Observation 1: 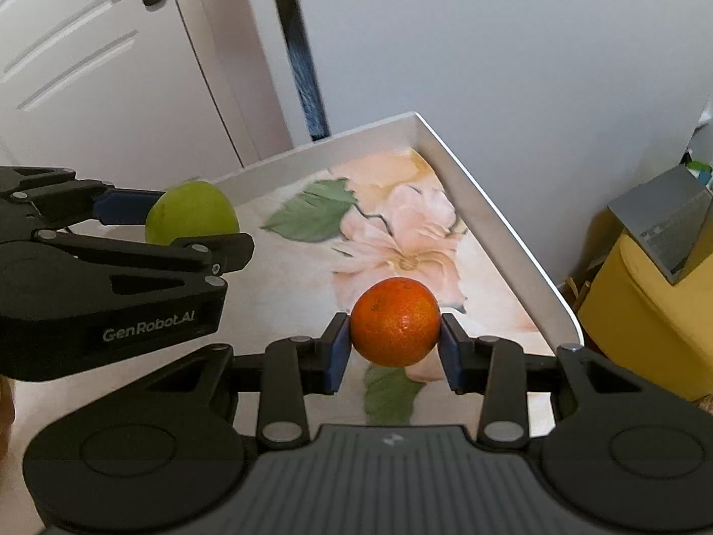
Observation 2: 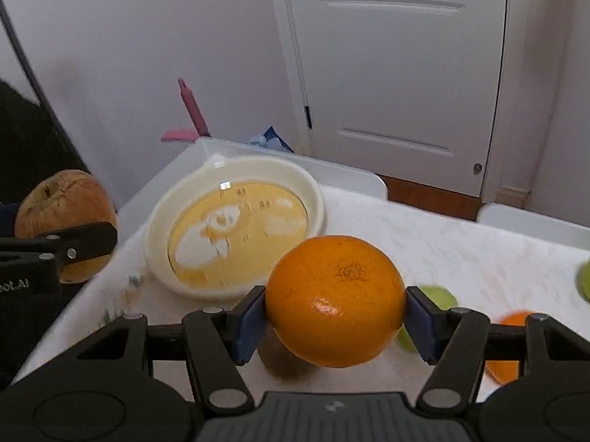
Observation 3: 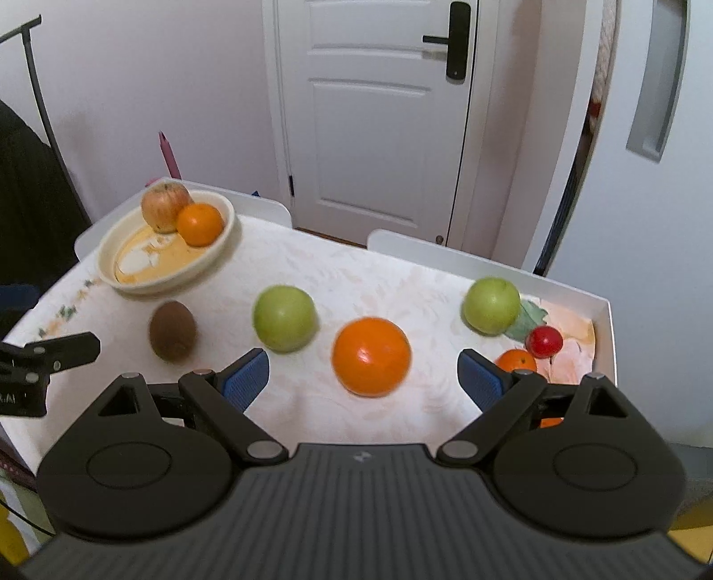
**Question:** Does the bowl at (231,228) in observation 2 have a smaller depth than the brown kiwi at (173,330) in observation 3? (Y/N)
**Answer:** N

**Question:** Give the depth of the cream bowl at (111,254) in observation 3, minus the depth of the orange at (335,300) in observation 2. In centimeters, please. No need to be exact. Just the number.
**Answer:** 24

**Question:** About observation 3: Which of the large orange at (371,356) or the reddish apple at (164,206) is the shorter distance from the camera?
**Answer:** large orange

